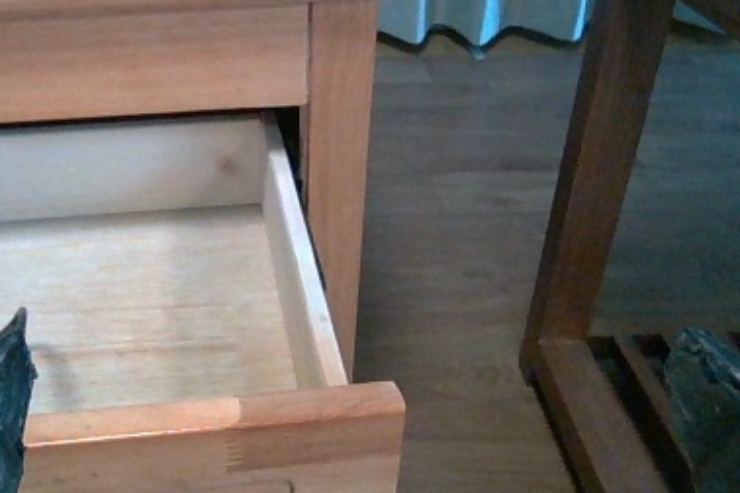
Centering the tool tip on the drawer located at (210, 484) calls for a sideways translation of 2.8 cm left.
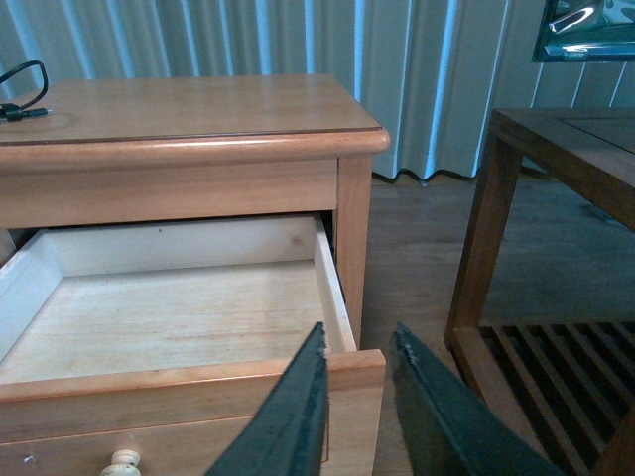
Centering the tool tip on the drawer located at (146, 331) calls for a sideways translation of 19.6 cm left.
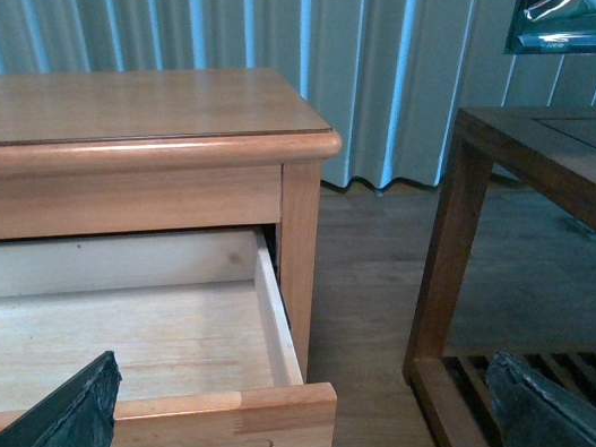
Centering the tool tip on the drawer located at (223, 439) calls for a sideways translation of 2.8 cm left.
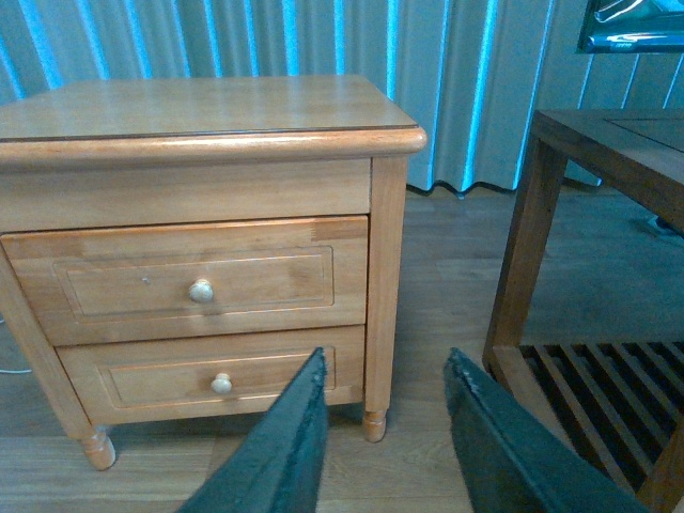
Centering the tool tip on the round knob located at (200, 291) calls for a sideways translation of 16.2 cm left.
